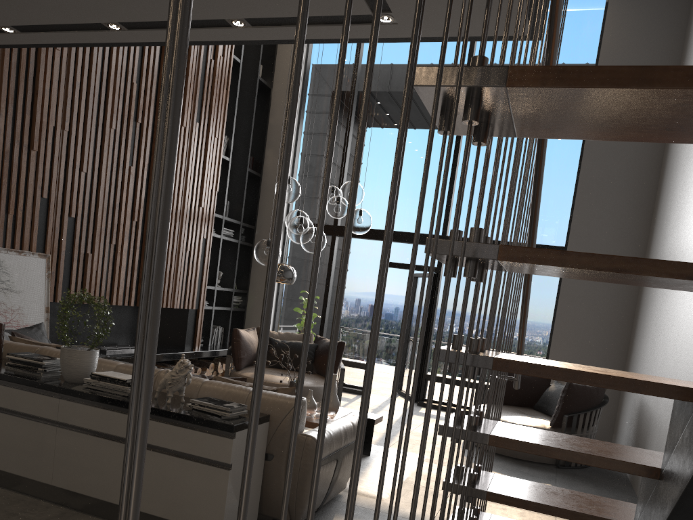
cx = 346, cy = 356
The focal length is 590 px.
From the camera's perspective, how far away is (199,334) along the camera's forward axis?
8.18 meters

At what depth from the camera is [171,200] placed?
0.27m

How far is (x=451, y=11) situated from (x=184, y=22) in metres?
0.54

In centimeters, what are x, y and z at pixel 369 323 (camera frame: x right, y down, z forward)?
(36, -50, 920)

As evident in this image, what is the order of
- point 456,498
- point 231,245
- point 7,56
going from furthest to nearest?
1. point 231,245
2. point 7,56
3. point 456,498

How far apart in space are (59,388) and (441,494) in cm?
285

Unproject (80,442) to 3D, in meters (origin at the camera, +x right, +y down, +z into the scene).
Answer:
(-1.52, 0.49, 3.37)

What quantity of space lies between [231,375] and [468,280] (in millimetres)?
6190

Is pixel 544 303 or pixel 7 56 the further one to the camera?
pixel 544 303

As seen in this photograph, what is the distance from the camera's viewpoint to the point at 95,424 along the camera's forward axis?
333 centimetres

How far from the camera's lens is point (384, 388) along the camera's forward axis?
10004 millimetres

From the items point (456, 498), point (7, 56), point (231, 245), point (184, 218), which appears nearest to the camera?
point (456, 498)

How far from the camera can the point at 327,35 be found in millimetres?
2838

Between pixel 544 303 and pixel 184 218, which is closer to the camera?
pixel 184 218

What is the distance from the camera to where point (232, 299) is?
914cm

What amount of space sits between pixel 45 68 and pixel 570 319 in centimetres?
662

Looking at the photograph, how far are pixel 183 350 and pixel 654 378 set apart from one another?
23.2 ft

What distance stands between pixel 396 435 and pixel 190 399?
11.2 feet

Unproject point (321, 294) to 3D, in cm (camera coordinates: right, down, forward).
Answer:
(-40, -98, 945)

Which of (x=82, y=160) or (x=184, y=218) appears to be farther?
(x=184, y=218)

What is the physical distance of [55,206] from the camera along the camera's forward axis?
220 inches

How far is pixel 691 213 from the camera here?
5041 mm

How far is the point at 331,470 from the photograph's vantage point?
3.68m
